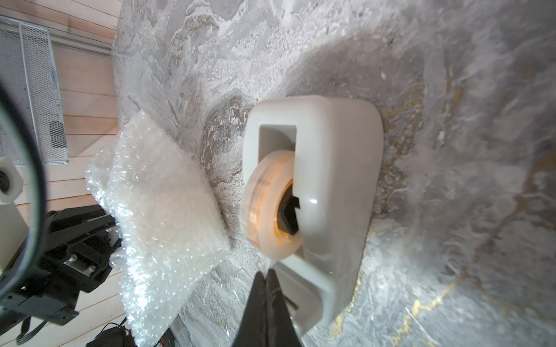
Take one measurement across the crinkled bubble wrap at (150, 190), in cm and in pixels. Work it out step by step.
Real size ≈ 17.6 cm
Edge pixels: (129, 120), (184, 301)
Apparent size = √((184 - 129)² + (301 - 120)²) = 189 px
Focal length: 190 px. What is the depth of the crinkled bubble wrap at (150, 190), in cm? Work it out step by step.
Depth = focal length × real size / apparent size = 190 × 17.6 / 189 = 17.7 cm
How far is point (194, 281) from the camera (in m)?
0.196
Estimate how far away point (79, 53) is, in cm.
60.1
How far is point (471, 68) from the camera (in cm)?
7.6
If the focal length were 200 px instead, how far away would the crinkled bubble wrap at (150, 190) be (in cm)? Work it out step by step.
Depth = focal length × real size / apparent size = 200 × 17.6 / 189 = 18.6 cm
